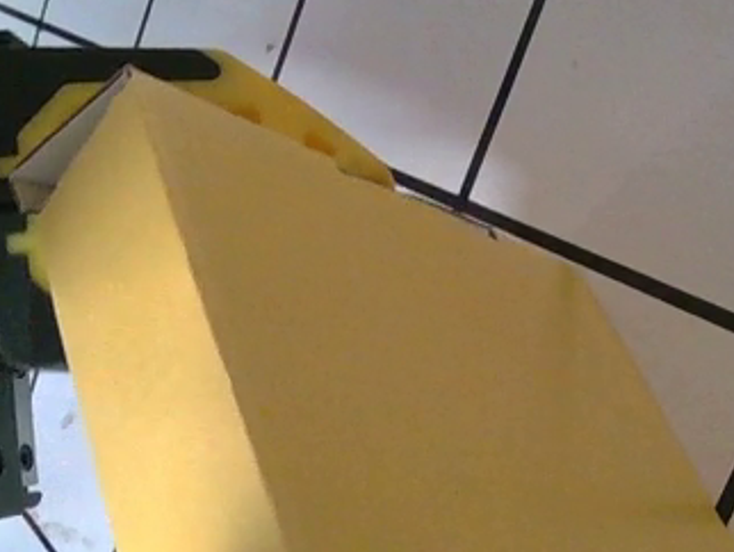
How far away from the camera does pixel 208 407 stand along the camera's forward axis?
10.3cm

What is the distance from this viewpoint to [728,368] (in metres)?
0.189

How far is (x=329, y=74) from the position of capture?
29.7 cm

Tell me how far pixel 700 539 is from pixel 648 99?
0.337ft

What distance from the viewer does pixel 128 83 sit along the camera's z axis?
12.9 centimetres

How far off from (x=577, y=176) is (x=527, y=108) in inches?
1.03

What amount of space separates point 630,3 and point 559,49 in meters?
0.021

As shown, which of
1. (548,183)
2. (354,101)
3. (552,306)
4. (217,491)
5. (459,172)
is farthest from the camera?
(354,101)

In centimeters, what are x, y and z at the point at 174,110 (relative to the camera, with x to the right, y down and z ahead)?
(-2.7, -2.3, 13.1)

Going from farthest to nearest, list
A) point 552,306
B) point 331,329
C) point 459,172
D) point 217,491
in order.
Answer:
point 459,172 → point 552,306 → point 331,329 → point 217,491

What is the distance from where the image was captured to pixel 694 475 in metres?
0.188

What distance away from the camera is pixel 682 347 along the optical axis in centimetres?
19.7

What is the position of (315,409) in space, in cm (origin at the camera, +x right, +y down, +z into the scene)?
(-0.6, 1.6, 10.8)

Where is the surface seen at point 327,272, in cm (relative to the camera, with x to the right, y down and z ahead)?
(-0.6, 0.0, 13.0)

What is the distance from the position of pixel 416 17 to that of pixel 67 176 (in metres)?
0.162

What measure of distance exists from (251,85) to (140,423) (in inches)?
2.77

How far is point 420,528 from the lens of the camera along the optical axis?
106mm

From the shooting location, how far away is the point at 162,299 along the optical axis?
4.44 inches

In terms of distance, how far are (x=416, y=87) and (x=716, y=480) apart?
141 millimetres

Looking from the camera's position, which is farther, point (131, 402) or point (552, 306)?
point (552, 306)

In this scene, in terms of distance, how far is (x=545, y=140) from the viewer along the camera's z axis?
0.232 meters

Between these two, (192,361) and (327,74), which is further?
(327,74)

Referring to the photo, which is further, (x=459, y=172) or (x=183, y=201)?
(x=459, y=172)
